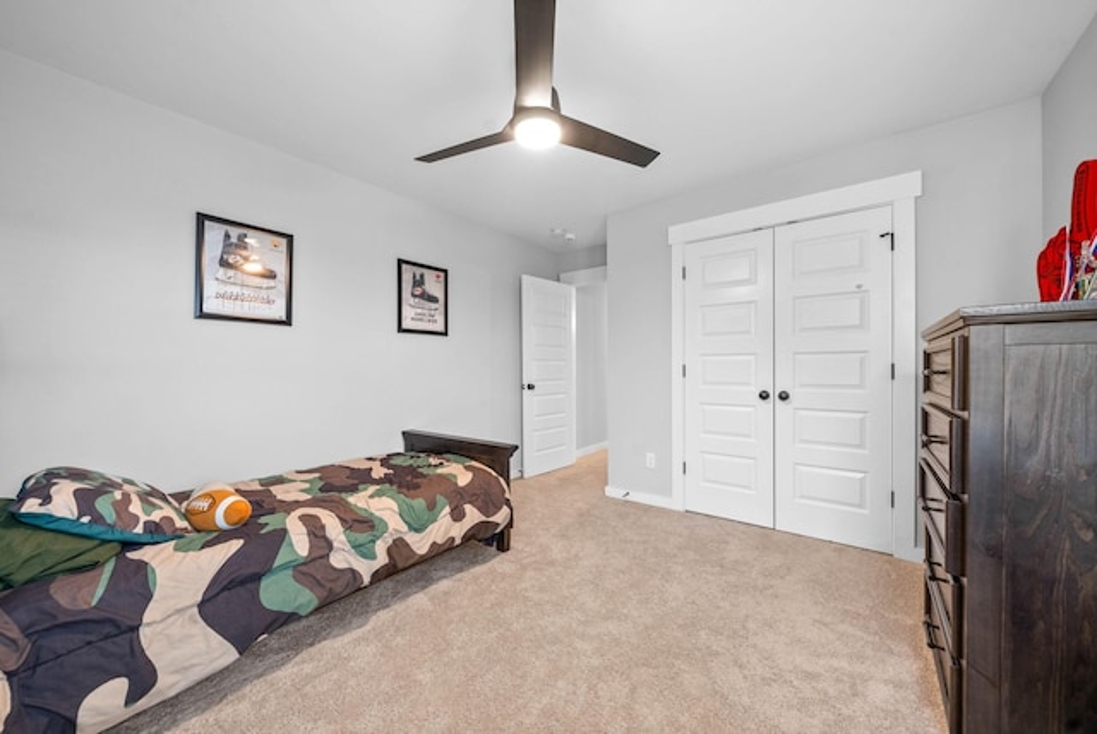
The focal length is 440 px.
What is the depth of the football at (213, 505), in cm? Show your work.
Edges: (183, 507), (252, 507)
Actual size ≈ 26.8 cm
Apparent size = 252 - 183 = 69 px
Distance = focal length · actual size / apparent size = 440 · 26.8 / 69 = 170.9 cm
